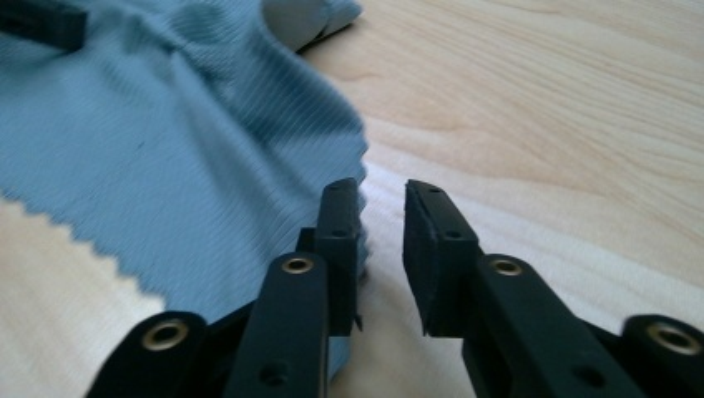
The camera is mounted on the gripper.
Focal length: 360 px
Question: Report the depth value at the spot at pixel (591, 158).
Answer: 14.8 centimetres.

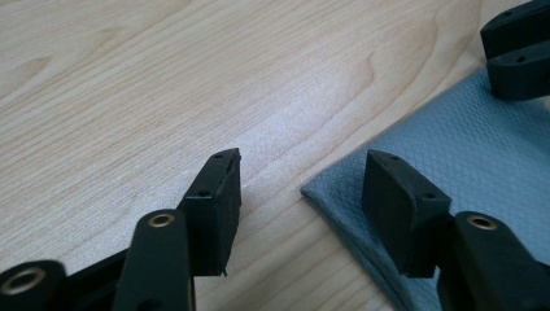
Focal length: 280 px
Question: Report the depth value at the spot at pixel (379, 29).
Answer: 15.6 centimetres.

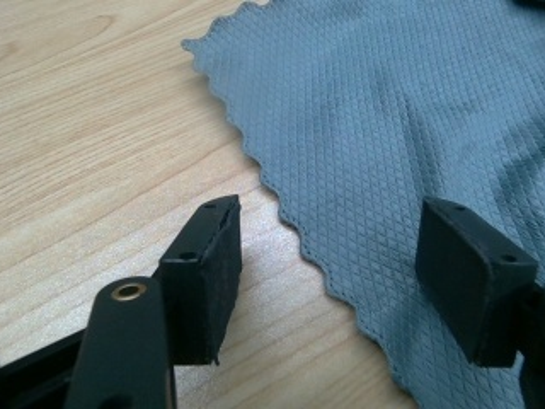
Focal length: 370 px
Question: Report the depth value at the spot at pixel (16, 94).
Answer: 15.1 centimetres.

